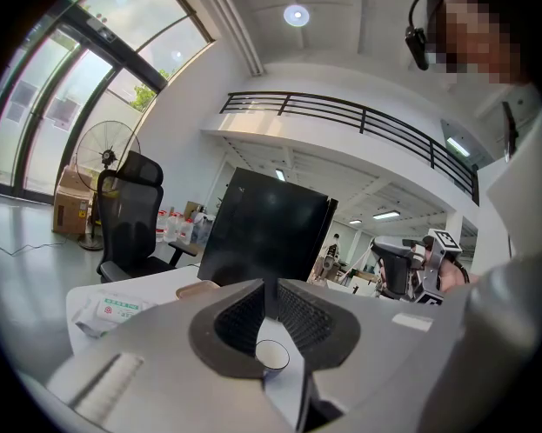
How far away does pixel (193, 116) sit from the point where this was shot? Answer: 6.8 ft
Which one is more distant from the lens: pixel (170, 150) or pixel (250, 208)? Answer: pixel (170, 150)
Which is more close to camera, pixel (257, 118) or pixel (220, 167)? Answer: pixel (257, 118)
